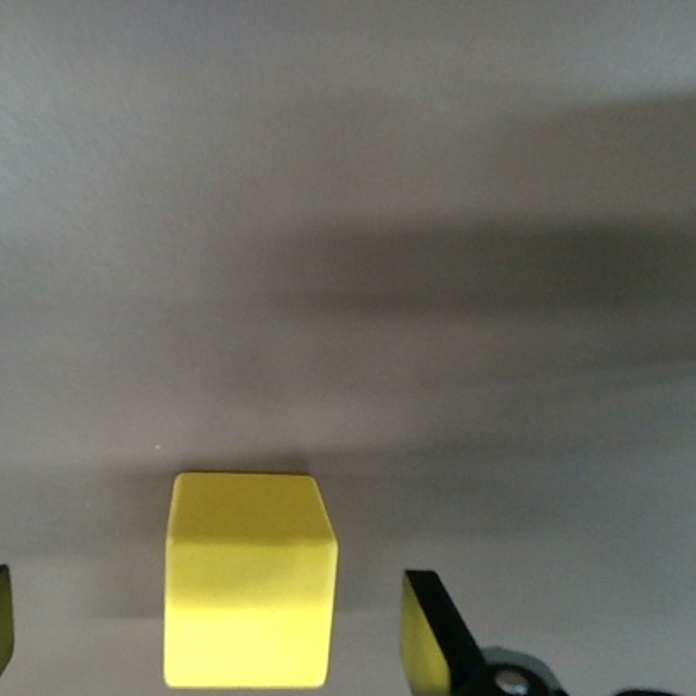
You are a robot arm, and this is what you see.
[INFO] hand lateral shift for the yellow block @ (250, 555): Right: 0.9 cm.
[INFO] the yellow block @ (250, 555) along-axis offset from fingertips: 2.8 cm.
